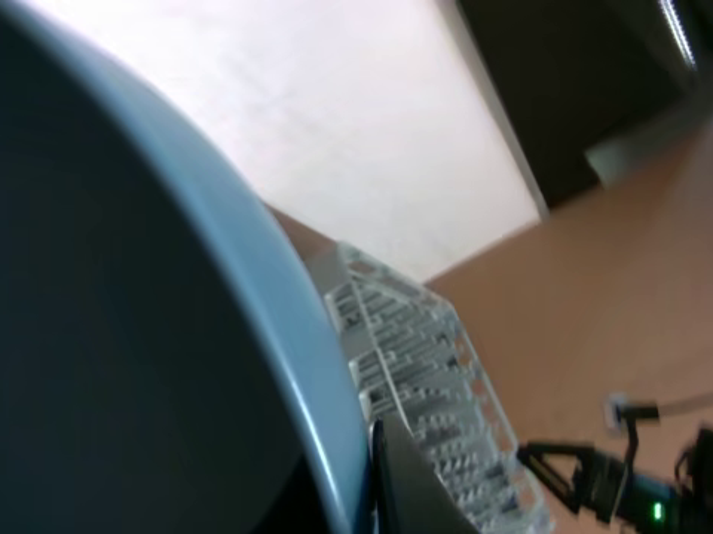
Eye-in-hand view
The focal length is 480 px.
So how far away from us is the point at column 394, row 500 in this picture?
approximately 0.060 m
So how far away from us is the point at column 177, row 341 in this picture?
approximately 0.115 m
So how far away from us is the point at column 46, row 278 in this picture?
approximately 0.121 m
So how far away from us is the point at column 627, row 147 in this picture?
approximately 1.073 m
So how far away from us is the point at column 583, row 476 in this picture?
approximately 0.466 m
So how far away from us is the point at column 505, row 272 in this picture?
approximately 1.177 m
